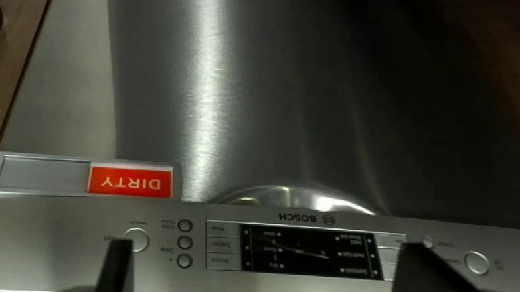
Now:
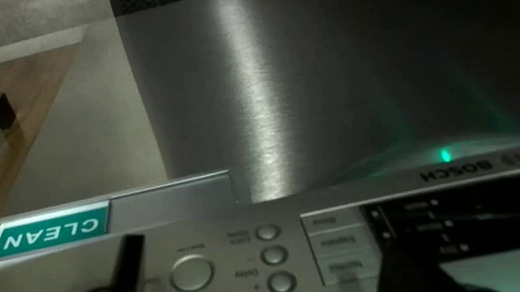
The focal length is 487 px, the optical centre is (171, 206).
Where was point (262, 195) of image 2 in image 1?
[188, 192]
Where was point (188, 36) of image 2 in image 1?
out of view
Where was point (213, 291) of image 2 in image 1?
[145, 255]
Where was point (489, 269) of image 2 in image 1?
[286, 282]
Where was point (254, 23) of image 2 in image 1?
[226, 3]
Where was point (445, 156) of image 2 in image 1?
[300, 200]
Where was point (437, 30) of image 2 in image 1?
[345, 81]
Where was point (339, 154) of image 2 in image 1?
[243, 176]
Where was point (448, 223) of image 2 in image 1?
[280, 249]
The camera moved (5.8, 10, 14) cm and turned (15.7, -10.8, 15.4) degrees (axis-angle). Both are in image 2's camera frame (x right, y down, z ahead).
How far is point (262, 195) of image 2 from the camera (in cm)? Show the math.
Same point in image 1: (188, 192)
Lens distortion: small
Without the rotation = (188, 192) rotated by (-15.7, 10.8, -15.4) degrees = (297, 311)
Parallax in y = 311 - 195 = 116 px
Pixels from centre = 311 - 206 = 105 px
Depth = (focal length × move down - pixels from centre × move ahead) / parallax = (487 × 10 - 105 × 14) / 116 = (4870 - 1470) / 116 = 3400 / 116 = 29.3 cm
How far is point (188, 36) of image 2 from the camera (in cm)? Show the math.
Same point in image 1: out of view, so can't triangulate
Estimated depth ≈ 61.3 cm
